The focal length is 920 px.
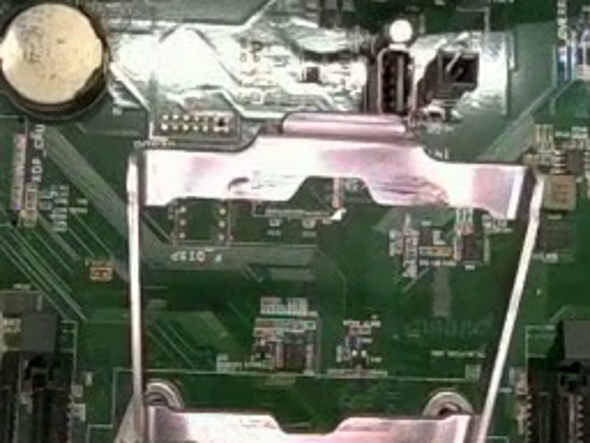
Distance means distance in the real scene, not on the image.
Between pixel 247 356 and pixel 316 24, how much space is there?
0.07 meters

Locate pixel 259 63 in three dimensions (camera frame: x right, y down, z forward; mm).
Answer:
(-7, -31, 183)

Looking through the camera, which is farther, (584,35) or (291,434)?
(584,35)

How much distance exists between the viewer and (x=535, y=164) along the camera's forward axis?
185 mm

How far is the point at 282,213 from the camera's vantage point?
0.585ft

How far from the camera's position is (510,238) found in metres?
0.18

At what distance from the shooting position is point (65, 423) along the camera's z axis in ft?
0.55

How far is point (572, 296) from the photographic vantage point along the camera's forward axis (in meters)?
0.18

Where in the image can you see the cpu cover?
(330, 176)

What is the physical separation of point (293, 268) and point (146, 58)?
0.166 feet

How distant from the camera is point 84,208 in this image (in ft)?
0.57

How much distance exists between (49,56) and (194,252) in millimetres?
46

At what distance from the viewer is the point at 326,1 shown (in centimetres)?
18.6

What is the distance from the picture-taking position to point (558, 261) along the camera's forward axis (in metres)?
0.18

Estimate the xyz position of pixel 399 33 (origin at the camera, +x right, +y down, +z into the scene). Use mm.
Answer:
(19, -35, 174)

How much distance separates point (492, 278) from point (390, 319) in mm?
22
